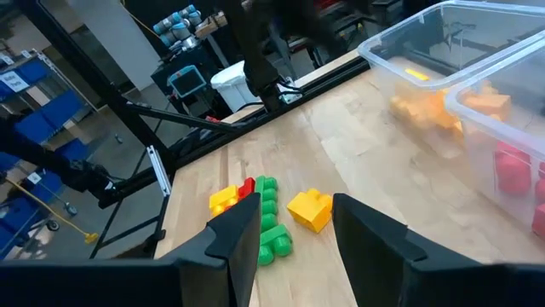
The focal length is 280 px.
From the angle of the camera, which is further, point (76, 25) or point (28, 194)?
point (76, 25)

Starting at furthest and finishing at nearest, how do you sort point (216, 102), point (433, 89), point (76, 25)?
point (76, 25) > point (216, 102) > point (433, 89)

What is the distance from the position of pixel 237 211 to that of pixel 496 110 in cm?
39.3

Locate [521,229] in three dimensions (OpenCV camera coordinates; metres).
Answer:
(0.286, 0.086, 0.313)

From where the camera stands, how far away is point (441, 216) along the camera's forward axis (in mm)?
368

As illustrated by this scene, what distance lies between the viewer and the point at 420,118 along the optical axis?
474 millimetres

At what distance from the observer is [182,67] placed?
2.701m

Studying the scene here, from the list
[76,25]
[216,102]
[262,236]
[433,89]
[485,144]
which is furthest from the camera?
[76,25]

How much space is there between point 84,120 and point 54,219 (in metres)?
2.117

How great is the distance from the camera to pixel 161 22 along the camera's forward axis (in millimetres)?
2539

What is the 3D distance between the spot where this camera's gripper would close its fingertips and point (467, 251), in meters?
0.319

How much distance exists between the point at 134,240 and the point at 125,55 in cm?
399.7

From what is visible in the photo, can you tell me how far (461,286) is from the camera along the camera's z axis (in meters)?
0.045

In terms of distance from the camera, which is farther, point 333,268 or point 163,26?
point 163,26

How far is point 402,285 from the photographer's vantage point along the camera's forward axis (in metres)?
0.060

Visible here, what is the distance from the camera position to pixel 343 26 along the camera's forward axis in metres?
2.386

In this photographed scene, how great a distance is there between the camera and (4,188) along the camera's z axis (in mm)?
2961

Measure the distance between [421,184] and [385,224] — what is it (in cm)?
39.5

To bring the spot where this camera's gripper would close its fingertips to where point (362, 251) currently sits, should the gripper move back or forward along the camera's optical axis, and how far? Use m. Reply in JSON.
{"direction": "back", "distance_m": 0.029}

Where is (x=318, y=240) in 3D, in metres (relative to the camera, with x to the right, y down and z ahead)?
(0.070, 0.134, 0.428)

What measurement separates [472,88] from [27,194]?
400.7cm

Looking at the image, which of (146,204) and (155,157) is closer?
(155,157)

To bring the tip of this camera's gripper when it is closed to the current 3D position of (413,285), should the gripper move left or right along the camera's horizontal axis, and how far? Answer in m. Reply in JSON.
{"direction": "right", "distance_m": 0.019}

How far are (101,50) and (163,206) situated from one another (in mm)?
5446

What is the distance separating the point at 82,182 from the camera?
803 millimetres

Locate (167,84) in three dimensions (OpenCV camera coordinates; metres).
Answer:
(-1.082, -0.715, 2.794)

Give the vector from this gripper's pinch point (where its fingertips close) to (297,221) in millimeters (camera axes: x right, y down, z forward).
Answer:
(31, 94, 360)
